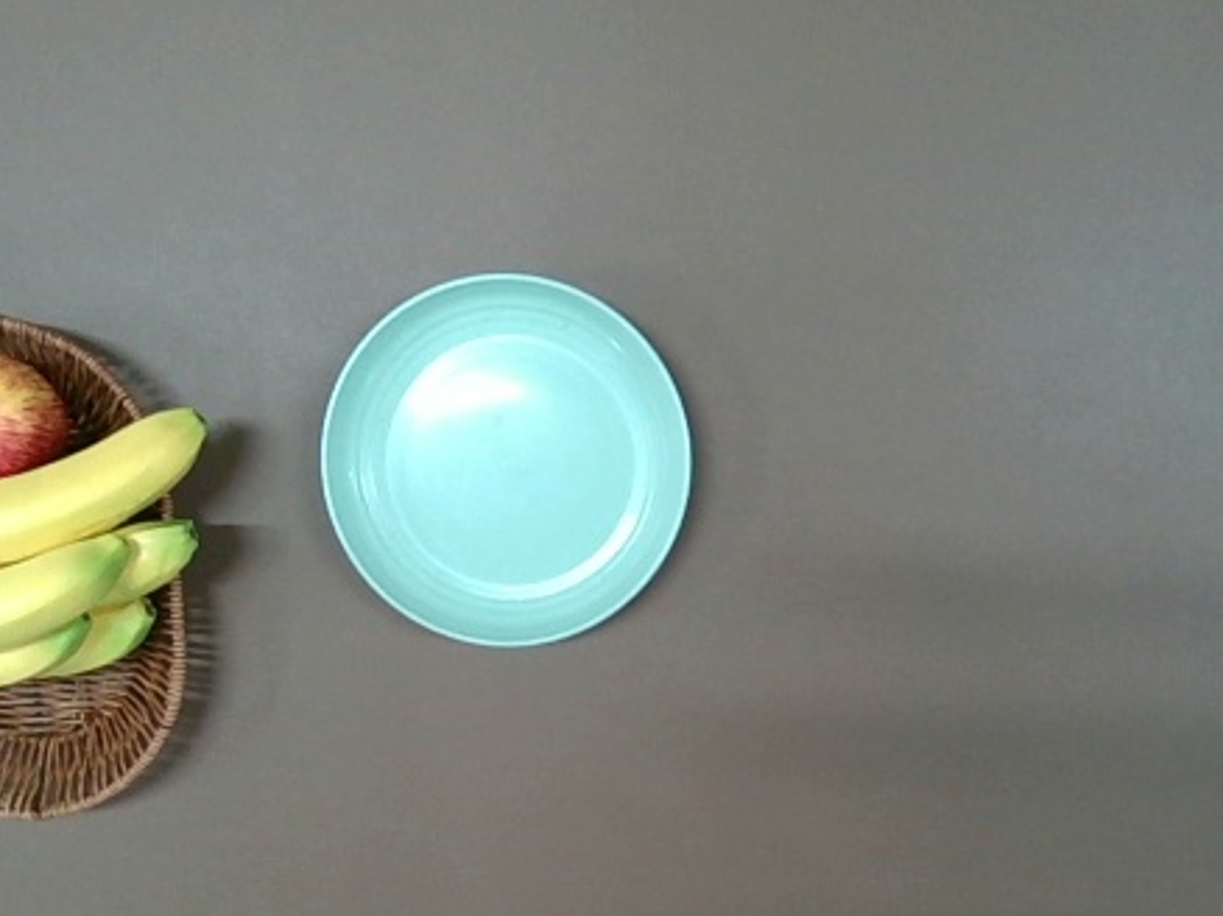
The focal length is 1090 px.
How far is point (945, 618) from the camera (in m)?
0.61
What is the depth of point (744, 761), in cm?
62.7
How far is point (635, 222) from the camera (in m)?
0.58
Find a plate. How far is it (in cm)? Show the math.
Location: (509, 437)
Endpoints: (322, 459), (691, 459)
Size in the image = 691 - 322 = 369 px
Real size ≈ 19.8 cm
Depth = focal length · real size / size in the image = 1090 · 19.8 / 369 = 58.5 cm
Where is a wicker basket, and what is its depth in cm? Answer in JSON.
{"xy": [29, 749], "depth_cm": 62.8}
